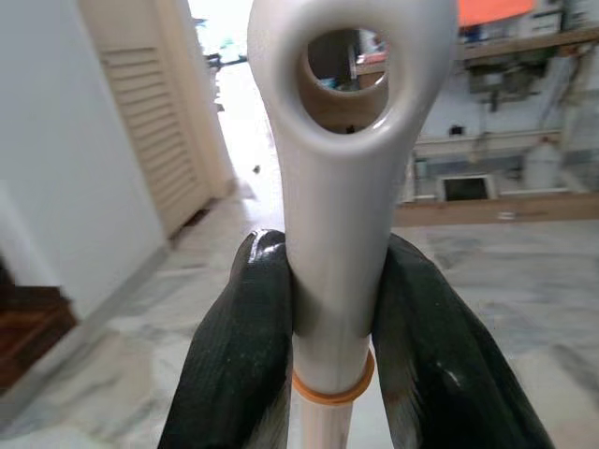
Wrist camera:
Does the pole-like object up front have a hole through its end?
Yes, it does.
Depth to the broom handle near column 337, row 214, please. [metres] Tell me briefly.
That's 0.066 m.
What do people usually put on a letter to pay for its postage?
A stamp.
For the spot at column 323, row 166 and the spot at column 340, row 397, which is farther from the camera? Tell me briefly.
The spot at column 340, row 397, by depth.
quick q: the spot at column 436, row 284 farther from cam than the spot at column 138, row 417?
no
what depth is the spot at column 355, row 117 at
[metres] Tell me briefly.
The depth is 0.065 m.
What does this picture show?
A black gripper holds a pale pole-like handle upright in a room with a shiny floor and cluttered shelves.
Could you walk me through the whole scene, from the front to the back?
Up close, two black gripper fingers are around a pale pole-like object with a rounded, pierced end and an orange ring lower down. Behind it is a shiny marble-like floor, with a pale wall and a slatted door on the left. Cluttered shelves stand on the right, and bright light comes in at the back.
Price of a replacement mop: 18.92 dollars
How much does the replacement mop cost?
The replacement mop costs 18.92 dollars.
